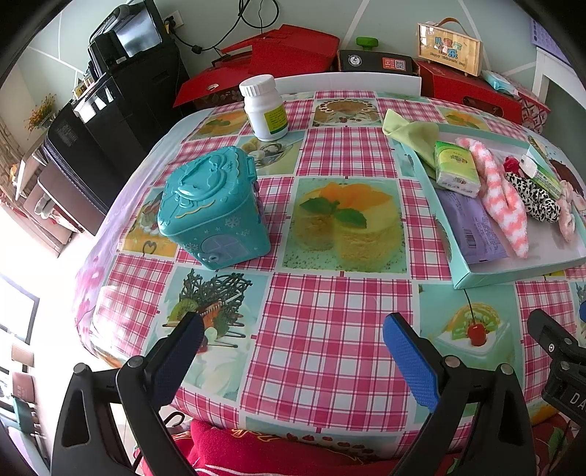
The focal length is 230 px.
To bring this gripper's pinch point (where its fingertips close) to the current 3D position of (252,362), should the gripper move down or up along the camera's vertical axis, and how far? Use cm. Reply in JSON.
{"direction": "down", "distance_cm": 5.2}

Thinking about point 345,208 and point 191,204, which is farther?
point 345,208

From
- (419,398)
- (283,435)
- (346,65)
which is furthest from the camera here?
(346,65)

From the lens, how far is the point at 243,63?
0.481 m

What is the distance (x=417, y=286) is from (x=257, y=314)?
138mm

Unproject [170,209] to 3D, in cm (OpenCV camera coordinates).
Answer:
(-9.2, -3.2, 15.2)

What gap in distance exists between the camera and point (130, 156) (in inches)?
24.49

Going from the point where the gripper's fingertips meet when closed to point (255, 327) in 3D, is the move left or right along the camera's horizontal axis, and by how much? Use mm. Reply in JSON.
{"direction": "left", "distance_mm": 30}

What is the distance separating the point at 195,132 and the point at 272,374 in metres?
0.469

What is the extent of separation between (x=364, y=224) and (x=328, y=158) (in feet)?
0.376

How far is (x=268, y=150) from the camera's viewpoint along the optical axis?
0.311m

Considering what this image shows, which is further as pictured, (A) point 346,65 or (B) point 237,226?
(A) point 346,65

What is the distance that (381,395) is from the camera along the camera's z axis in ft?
0.413

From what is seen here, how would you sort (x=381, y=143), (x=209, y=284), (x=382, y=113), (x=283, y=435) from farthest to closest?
(x=382, y=113) > (x=381, y=143) > (x=209, y=284) > (x=283, y=435)

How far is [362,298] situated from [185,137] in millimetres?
458

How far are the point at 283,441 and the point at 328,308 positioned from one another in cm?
11.2

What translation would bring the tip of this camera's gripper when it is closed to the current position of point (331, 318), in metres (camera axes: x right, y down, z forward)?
(0.031, 0.017, 0.039)

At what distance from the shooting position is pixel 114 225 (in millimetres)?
300

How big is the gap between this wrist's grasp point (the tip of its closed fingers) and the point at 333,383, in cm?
6.6

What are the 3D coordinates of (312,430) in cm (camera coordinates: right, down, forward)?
(1.5, 12.7, 12.2)

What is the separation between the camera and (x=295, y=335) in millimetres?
167

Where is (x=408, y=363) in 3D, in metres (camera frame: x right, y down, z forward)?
(0.049, 0.046, 0.076)

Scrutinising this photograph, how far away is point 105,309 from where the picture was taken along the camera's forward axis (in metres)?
0.218

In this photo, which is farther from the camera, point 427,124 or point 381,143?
point 381,143

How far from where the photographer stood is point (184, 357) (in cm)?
8.0

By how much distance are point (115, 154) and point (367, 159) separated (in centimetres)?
90.2

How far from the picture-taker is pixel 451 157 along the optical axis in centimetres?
17.2
